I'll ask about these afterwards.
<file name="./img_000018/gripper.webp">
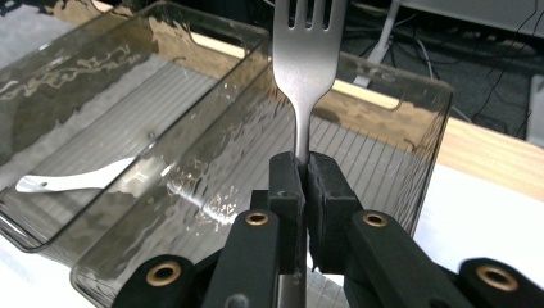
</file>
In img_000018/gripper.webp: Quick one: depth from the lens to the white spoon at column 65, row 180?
about 10.2 in

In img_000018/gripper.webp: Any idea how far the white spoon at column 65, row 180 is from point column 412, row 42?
about 64.4 in

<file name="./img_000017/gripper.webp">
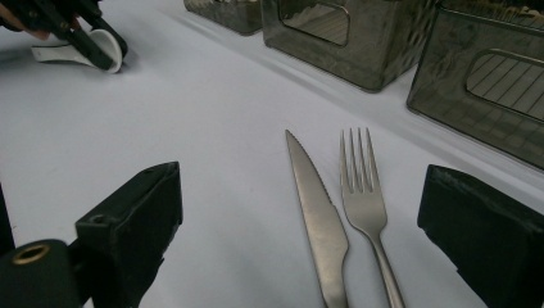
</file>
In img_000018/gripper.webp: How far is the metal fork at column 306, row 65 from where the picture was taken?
about 3.3 in

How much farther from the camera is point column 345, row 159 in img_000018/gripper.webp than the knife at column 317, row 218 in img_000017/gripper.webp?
4.2 in

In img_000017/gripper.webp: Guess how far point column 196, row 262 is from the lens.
about 6.0 in

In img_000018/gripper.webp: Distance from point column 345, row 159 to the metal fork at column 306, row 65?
about 7.8 in

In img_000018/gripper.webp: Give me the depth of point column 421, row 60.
about 54.2 in

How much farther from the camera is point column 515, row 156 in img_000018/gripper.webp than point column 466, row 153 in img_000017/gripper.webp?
3.0 in

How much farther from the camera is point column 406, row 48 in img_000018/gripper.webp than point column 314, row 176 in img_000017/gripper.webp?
49.4 in

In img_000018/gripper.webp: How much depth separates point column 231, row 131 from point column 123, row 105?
about 2.9 in

